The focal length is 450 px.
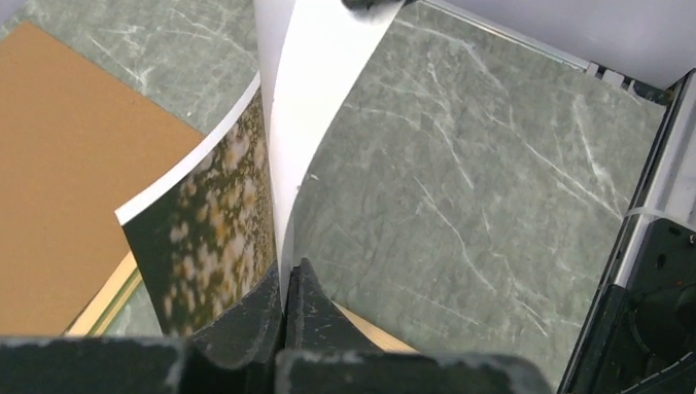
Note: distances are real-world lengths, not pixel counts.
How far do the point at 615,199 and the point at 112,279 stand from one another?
1.584 ft

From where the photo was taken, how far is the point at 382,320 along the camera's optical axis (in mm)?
395

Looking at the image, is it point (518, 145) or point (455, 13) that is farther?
point (455, 13)

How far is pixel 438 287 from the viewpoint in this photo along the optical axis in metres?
0.409

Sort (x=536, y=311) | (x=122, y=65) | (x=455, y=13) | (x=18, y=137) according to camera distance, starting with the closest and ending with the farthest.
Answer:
(x=536, y=311) → (x=18, y=137) → (x=122, y=65) → (x=455, y=13)

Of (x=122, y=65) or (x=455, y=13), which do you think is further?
(x=455, y=13)

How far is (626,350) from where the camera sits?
390 mm

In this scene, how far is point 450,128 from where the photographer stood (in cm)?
47.6

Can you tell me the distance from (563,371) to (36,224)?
501 mm

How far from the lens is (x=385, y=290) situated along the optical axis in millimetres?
405

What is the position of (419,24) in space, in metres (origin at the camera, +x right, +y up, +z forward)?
(0.082, 0.200, 0.529)

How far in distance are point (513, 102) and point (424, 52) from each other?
0.363 feet

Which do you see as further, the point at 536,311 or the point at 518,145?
the point at 518,145

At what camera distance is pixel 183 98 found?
0.473 metres

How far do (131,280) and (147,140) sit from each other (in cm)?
14.8

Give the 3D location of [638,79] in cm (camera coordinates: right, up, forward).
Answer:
(33.9, 13.7, 55.0)

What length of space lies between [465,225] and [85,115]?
409 millimetres

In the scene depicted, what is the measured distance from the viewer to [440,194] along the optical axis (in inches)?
17.52

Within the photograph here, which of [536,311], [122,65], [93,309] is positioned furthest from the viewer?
[122,65]

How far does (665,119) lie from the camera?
0.502 metres

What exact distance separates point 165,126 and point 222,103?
65 millimetres

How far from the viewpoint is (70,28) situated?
50.2cm

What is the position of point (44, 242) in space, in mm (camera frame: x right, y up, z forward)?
(-289, -43, 398)
